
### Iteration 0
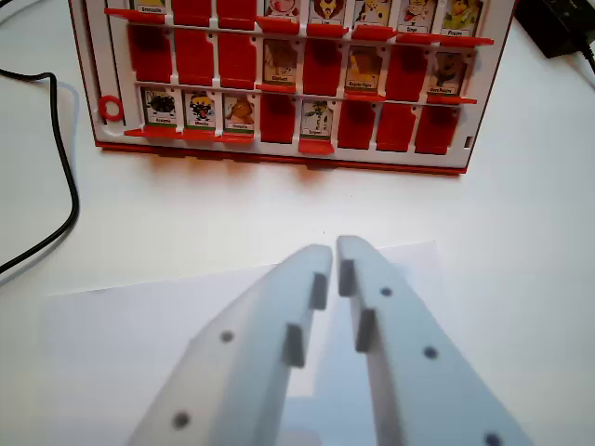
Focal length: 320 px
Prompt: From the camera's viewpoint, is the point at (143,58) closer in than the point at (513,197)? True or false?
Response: True

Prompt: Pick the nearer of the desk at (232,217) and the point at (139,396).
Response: point at (139,396)


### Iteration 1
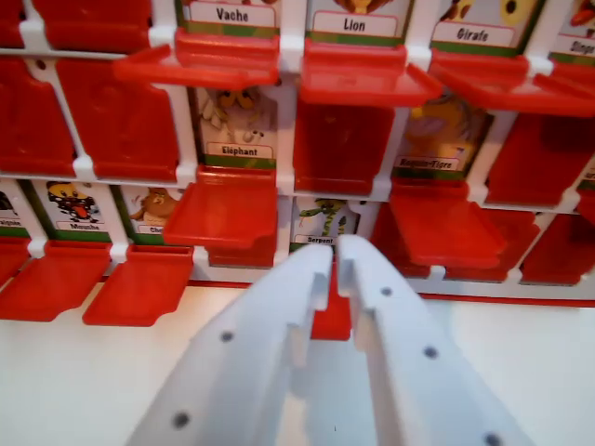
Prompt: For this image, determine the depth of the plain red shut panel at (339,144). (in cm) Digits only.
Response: 9.7


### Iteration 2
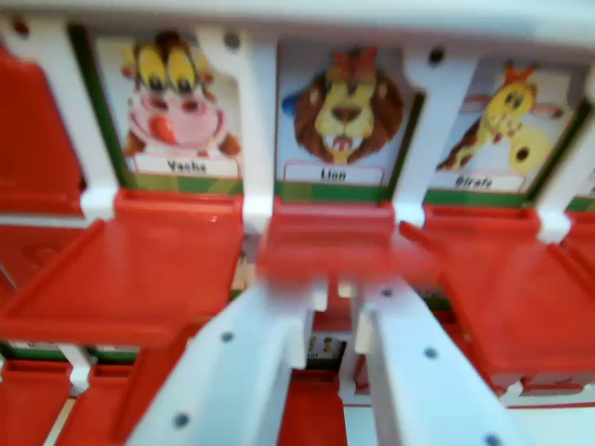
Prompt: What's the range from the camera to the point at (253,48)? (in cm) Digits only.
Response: 4.9

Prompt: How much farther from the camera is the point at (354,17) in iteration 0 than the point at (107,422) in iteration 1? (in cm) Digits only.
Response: 9.3

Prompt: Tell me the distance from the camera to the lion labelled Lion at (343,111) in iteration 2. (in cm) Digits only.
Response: 6.0

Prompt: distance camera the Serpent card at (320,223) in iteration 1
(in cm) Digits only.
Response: 12.6

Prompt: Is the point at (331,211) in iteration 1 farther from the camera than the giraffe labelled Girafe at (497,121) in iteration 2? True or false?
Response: True

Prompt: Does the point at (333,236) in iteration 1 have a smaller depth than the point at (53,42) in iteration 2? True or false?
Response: False

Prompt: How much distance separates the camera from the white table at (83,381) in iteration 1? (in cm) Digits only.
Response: 13.9

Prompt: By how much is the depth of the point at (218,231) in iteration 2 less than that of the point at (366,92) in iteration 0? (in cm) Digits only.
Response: 18.6

